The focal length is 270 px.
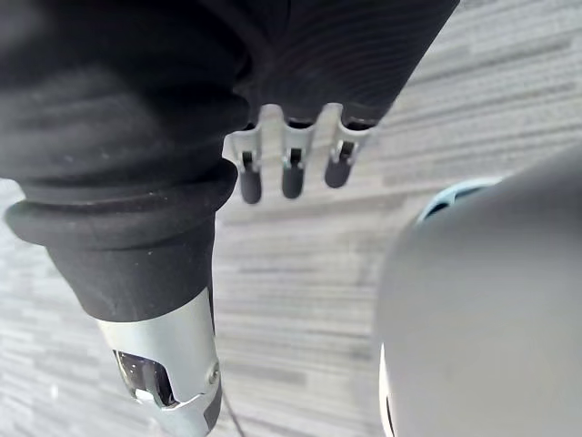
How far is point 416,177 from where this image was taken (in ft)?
1.66

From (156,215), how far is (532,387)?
0.698 feet

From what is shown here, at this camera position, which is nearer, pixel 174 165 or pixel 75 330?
pixel 174 165

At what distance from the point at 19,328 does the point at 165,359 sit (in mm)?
1660

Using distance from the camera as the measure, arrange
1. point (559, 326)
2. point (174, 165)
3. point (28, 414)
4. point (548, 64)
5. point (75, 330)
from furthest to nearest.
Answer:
1. point (28, 414)
2. point (75, 330)
3. point (548, 64)
4. point (559, 326)
5. point (174, 165)

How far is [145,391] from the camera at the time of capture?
7.5 cm

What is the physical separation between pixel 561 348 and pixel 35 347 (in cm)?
158.6

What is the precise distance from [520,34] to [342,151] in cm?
51.7

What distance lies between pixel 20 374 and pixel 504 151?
184.9 centimetres

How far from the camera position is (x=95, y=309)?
6.4cm

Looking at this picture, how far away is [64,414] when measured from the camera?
1.00 meters

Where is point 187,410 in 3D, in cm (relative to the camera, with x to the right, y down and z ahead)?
(-3.0, 5.6, 8.5)

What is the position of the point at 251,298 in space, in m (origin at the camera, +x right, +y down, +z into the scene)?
(-0.077, 0.167, 0.659)

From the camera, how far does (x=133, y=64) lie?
0.04 m

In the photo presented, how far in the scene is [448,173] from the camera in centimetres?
48.3

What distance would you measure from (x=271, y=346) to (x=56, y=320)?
951mm

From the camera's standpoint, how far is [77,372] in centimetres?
97.2

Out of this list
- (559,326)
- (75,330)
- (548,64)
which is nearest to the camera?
(559,326)

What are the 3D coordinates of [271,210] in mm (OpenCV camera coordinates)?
(-29, -42, 645)

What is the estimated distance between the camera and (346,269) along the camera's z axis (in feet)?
1.83

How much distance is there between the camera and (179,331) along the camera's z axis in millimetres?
69

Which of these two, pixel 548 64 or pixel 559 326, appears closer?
pixel 559 326
